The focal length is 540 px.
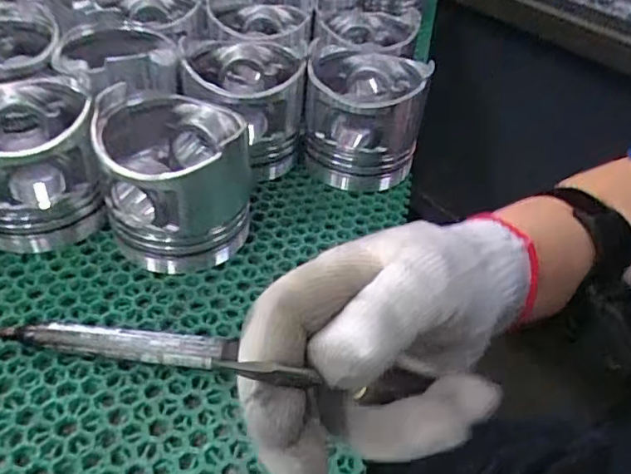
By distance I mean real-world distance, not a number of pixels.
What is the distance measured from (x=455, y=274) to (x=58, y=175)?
238 millimetres

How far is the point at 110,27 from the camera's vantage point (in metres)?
0.411

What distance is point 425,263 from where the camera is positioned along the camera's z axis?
19.6 centimetres

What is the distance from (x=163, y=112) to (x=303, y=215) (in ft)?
0.389

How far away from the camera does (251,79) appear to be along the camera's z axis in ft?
1.441

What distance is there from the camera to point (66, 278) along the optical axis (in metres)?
0.331

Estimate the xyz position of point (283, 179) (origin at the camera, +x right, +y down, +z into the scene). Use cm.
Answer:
(-2.5, -4.5, 42.0)

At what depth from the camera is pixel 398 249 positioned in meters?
0.202

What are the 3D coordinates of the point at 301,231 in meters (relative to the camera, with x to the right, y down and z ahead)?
(-0.010, -0.004, 0.381)

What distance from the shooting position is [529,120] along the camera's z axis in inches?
38.92

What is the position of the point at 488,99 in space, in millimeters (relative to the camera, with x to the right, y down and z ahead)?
(284, -226, 891)

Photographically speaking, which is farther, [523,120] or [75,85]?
[523,120]

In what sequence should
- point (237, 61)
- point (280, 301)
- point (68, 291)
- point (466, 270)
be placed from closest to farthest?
1. point (280, 301)
2. point (466, 270)
3. point (68, 291)
4. point (237, 61)

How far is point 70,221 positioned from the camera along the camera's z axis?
1.148 feet

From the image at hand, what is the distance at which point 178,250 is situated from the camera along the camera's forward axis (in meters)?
0.328

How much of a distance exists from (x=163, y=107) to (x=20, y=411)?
0.194 metres

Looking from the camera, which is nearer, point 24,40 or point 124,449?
point 124,449

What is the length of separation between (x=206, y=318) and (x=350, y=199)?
0.493 ft

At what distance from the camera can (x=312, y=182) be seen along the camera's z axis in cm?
41.8

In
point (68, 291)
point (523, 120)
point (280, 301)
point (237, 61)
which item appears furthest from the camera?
point (523, 120)

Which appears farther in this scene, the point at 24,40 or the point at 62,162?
the point at 24,40

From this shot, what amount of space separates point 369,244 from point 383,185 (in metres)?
0.215

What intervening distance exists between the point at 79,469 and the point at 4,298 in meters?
0.121
